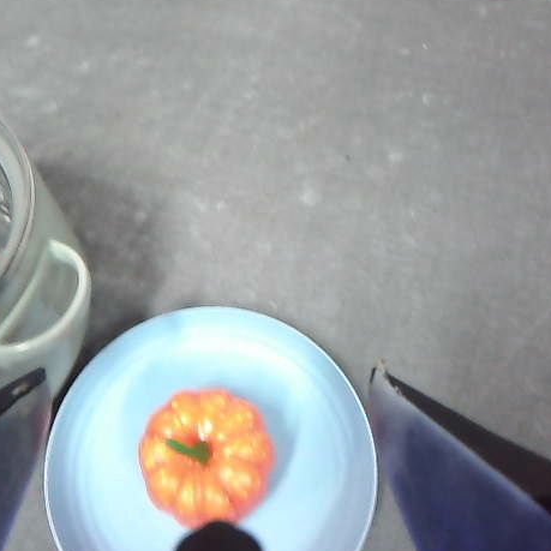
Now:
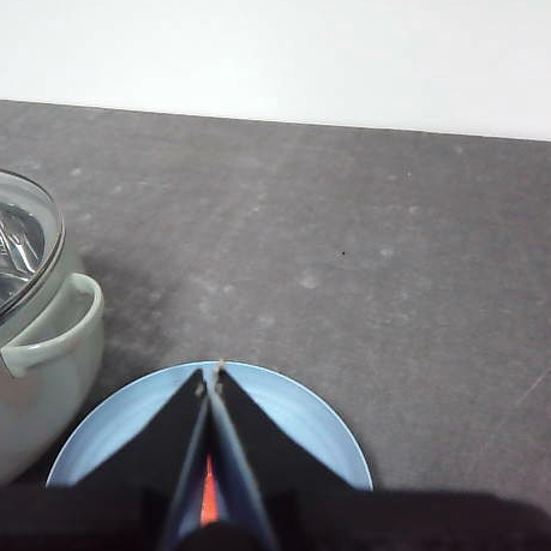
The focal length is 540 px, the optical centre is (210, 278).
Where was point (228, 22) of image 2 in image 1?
out of view
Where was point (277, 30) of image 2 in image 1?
out of view
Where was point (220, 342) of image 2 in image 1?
[214, 274]
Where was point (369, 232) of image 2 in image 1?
[376, 129]
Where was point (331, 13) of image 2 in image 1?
out of view
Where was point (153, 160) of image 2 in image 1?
[123, 23]
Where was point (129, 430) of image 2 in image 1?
[125, 380]
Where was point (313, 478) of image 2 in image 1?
on the gripper
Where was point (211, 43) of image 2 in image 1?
out of view
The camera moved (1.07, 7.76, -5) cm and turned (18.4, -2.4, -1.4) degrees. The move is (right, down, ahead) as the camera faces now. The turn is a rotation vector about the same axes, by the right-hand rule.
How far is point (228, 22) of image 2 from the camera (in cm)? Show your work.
Same point in image 1: out of view, so can't triangulate
Depth ≈ 72.9 cm
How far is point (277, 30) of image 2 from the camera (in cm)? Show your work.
Same point in image 1: out of view, so can't triangulate
Depth ≈ 71.3 cm
